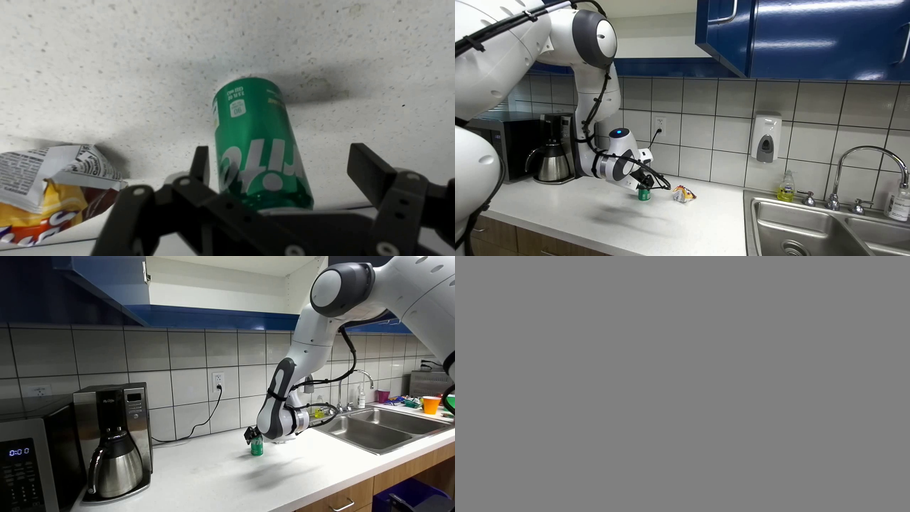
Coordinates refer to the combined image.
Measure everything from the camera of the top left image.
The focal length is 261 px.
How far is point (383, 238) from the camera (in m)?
0.073
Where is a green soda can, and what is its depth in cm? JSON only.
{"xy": [256, 131], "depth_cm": 16.2}
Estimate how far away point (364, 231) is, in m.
0.087
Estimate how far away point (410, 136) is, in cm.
29.1
